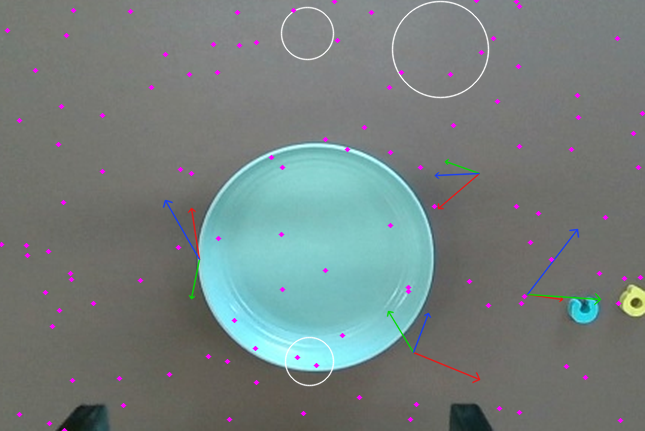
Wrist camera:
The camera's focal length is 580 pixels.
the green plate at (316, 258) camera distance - 508 millimetres
